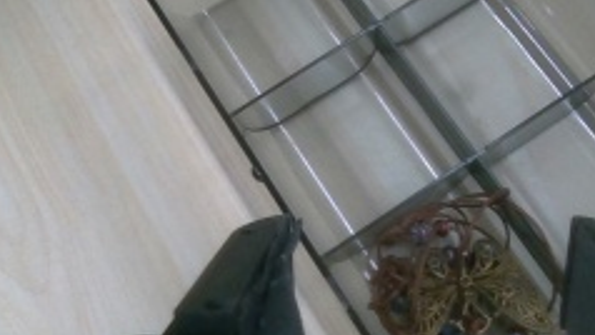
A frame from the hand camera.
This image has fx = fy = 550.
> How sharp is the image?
Somewhat blurry and soft
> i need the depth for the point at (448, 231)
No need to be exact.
182 mm
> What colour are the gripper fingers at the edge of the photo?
The gripper fingers are black or very dark grey.
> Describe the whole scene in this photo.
A clear plastic organizer with several compartments sits beside a pale wood-grain surface. One compartment holds a tangle of brown cords with beads and gold-coloured metal pieces, while the others in view look empty. Dark gripper fingers show at the bottom and right edges.
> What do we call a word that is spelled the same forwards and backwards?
It is called a palindrome.
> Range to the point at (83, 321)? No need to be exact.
209 mm
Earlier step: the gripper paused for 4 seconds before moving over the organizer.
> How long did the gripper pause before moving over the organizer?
4 seconds
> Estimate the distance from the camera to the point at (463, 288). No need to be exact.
169 mm
